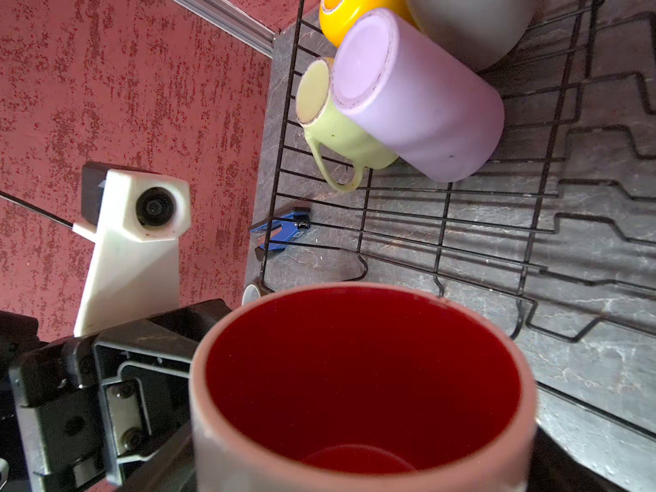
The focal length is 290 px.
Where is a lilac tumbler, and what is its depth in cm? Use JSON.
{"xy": [406, 91], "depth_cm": 17.6}
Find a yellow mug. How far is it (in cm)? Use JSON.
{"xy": [329, 129], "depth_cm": 26.6}
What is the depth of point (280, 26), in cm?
60.1
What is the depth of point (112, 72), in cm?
48.7
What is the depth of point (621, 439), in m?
0.20
